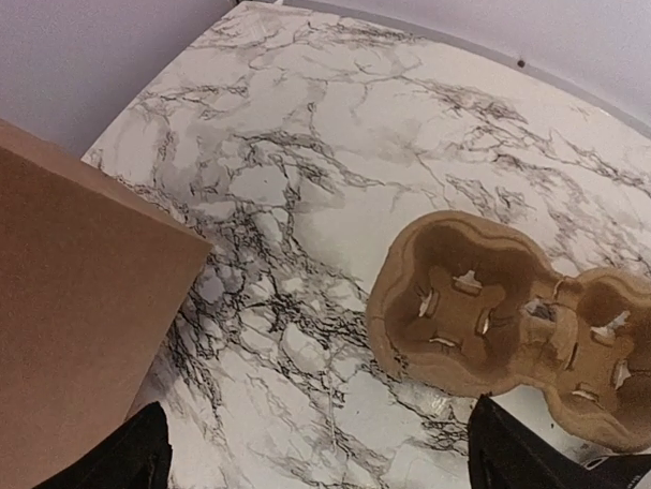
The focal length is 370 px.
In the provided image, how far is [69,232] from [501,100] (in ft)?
1.14

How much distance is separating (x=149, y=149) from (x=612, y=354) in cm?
46.8

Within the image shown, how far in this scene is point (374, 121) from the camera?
0.32 metres

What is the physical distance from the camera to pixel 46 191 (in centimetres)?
10.1

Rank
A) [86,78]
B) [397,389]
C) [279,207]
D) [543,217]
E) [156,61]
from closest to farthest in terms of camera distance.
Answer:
[397,389] < [543,217] < [279,207] < [86,78] < [156,61]

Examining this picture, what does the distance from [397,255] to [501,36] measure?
0.29 meters

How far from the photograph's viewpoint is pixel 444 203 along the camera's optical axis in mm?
273

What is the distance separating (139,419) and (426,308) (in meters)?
0.20

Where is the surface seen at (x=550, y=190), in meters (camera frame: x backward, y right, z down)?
(-0.258, 0.181, -0.043)

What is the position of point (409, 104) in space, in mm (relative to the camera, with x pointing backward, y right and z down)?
(-320, 78, -129)

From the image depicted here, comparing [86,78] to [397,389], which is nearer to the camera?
[397,389]

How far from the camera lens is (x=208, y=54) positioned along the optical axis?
16.65 inches

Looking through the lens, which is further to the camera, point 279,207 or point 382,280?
point 279,207

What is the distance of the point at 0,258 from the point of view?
0.302ft

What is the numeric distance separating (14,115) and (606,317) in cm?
63.7

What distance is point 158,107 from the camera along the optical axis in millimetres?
398

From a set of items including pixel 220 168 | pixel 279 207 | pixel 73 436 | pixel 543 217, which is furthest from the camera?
pixel 220 168

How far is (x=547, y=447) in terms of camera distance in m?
0.07

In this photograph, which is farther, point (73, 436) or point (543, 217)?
point (543, 217)

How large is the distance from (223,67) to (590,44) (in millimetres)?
407

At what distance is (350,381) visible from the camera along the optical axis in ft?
0.77

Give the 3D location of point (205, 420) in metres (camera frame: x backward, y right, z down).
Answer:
(-0.242, -0.087, 0.130)

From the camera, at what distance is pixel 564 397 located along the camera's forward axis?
0.586 feet
